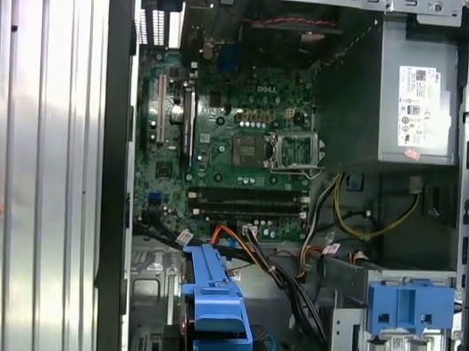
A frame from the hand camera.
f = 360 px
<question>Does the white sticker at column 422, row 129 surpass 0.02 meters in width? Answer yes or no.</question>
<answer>Yes</answer>
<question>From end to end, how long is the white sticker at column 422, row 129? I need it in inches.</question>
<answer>3.1 inches</answer>
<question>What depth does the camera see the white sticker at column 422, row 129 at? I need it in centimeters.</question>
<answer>34.2 centimeters</answer>
